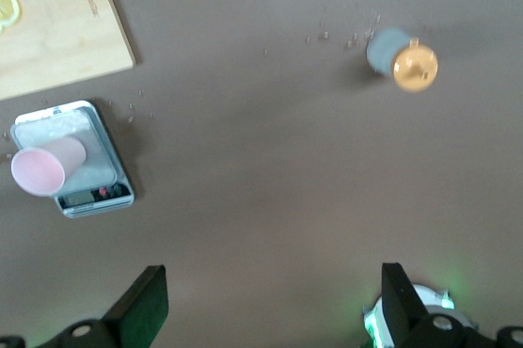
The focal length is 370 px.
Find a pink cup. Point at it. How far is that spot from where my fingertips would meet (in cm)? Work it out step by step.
Where the fingertips would meet: pixel (275, 268), depth ≈ 16.4 cm
Pink cup: pixel (40, 169), depth ≈ 53.1 cm
Forward = object depth - fingertip depth = 53.1 - 16.4 = 36.7 cm
Right of the fingertips ≈ -37.0 cm
Down from the fingertips ≈ -1.0 cm
Total distance = √(forward² + right² + down²) = √(36.7² + (-37.0)² + (-1.0)²) = 52.1 cm
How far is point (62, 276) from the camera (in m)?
0.768
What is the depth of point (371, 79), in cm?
60.2
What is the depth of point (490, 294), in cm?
75.8
